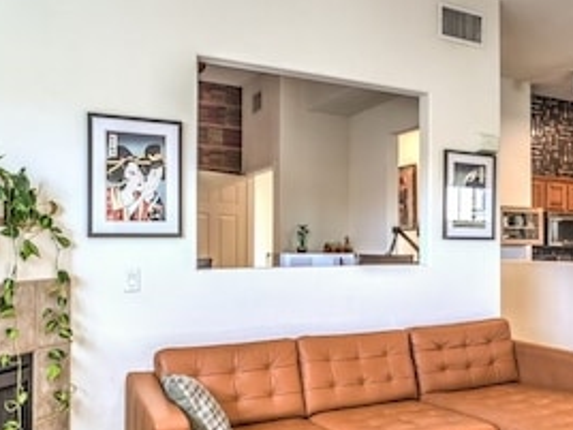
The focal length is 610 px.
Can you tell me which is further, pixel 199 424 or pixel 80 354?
pixel 80 354

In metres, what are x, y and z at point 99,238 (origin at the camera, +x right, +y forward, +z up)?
(-0.88, 3.03, -0.11)

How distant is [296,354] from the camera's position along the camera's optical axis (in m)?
3.17

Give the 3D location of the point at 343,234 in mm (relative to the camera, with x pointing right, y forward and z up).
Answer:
(625, 6403, -204)

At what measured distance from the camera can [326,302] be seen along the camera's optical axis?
3.56 meters

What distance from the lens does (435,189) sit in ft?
12.9

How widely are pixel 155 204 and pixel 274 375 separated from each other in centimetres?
104

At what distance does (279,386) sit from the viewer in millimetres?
3038

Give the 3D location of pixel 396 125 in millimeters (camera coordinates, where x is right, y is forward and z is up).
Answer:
(1093, 5850, 872)

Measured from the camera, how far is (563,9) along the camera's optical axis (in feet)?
13.9

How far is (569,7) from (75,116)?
11.2 feet

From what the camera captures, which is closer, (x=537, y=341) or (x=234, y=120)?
(x=537, y=341)

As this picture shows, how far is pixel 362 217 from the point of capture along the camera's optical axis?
6.30m

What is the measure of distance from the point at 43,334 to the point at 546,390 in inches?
104

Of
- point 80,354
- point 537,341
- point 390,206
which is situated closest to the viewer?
point 80,354

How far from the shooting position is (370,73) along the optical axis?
12.2ft

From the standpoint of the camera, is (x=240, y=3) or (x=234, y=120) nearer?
(x=240, y=3)

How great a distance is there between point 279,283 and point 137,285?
2.53ft

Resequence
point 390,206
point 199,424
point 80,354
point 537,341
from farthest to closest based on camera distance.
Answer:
point 390,206, point 537,341, point 80,354, point 199,424

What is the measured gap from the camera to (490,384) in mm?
3507

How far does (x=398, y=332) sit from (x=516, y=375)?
0.82 metres

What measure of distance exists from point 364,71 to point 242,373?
192cm

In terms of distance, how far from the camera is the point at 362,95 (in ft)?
18.6
